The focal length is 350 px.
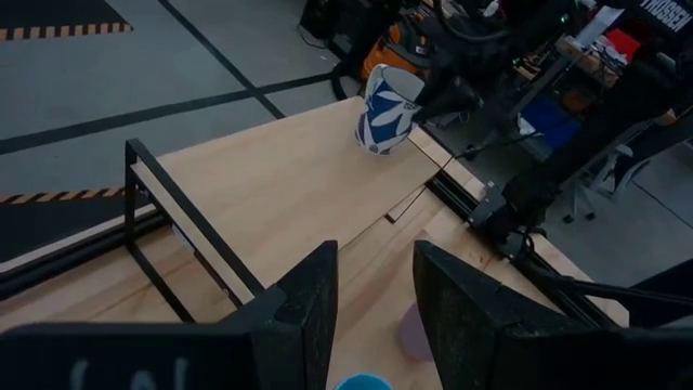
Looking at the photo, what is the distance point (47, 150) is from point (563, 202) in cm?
340.0

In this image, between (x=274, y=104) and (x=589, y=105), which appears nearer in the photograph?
(x=274, y=104)

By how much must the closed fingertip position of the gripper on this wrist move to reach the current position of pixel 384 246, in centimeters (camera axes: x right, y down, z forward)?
(5.4, 6.6, 51.7)

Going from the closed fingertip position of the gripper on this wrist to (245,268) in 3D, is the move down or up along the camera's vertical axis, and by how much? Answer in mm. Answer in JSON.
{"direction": "down", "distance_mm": 39}

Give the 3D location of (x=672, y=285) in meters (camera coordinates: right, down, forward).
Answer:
(0.992, 0.266, 1.062)

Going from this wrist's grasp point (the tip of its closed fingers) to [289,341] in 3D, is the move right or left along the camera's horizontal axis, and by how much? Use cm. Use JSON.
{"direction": "left", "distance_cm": 1.9}

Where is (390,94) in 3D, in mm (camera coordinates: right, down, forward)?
(56, -139, 468)

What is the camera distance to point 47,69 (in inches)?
63.59

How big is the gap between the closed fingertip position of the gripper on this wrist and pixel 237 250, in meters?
0.257

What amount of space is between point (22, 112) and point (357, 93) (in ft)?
6.396

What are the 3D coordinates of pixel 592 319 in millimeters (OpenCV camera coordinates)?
(510, 252, 724)

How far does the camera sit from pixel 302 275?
0.260 ft

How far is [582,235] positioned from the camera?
2728 mm

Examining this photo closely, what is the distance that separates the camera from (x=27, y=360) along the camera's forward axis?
0.113 feet

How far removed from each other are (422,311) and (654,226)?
176.28 inches

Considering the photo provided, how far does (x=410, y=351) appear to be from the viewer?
1.637 ft

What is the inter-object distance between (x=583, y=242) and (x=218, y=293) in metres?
2.970

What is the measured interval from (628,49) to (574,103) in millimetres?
544

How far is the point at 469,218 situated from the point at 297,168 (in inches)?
18.23

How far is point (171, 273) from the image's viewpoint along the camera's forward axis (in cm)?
44.3

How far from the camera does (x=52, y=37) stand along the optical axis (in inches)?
69.20

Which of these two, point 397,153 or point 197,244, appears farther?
point 397,153

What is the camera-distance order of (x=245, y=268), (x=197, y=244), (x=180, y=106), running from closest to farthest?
(x=245, y=268) < (x=197, y=244) < (x=180, y=106)

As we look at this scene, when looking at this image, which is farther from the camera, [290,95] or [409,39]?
[409,39]

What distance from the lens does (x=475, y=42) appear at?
378 mm

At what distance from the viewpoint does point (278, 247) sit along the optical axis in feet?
1.177

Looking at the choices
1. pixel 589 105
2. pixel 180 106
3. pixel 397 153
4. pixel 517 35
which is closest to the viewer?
pixel 517 35
